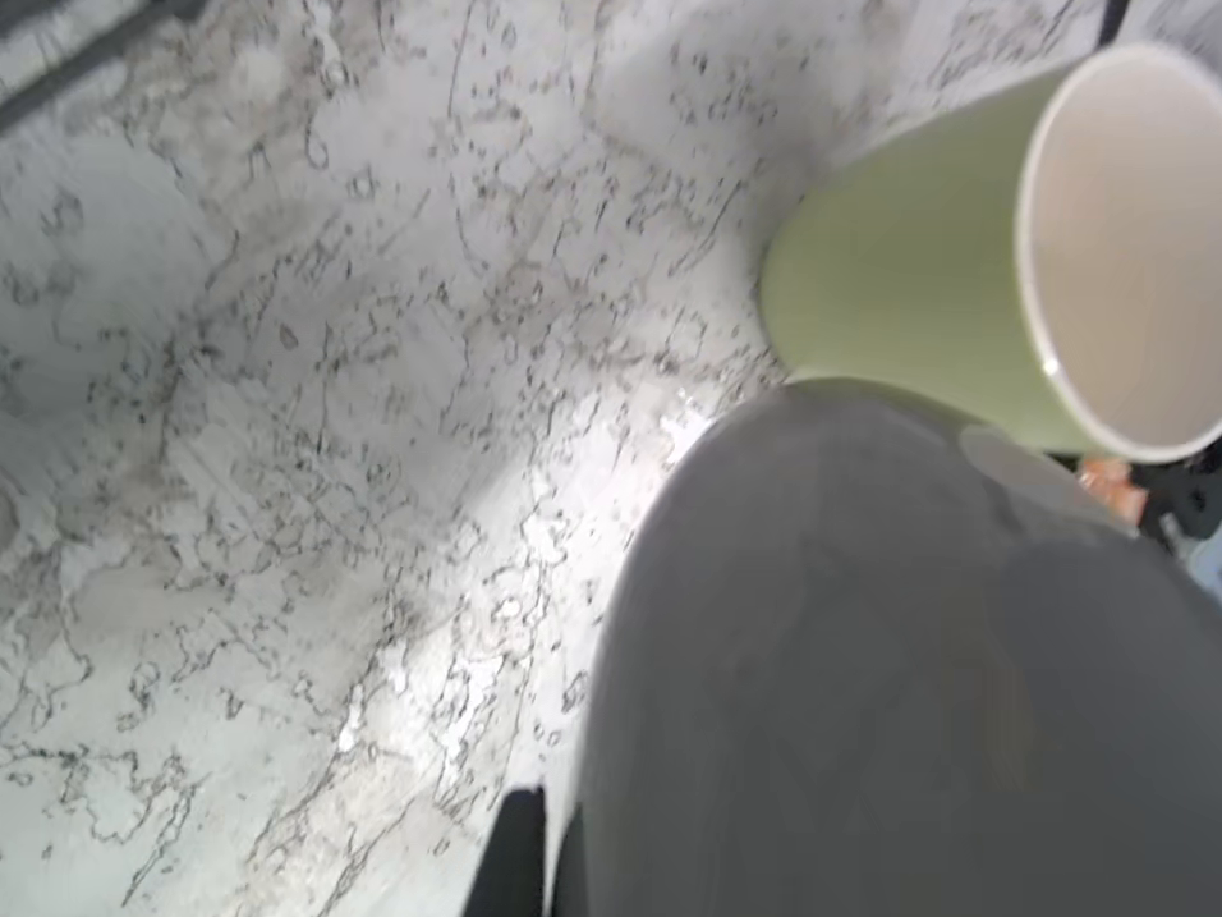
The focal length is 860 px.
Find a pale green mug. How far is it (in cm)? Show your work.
Position in the image: (936, 275)
Edges: (961, 107), (1099, 451)
Apparent span = sqrt((1099 - 961)^2 + (451 - 107)^2) = 371 px
True span: about 7.3 cm
Depth = focal length * true span / apparent span = 860 * 7.3 / 371 = 16.9 cm
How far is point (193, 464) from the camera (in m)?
0.20
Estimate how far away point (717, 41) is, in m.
0.25
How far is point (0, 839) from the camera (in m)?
0.18
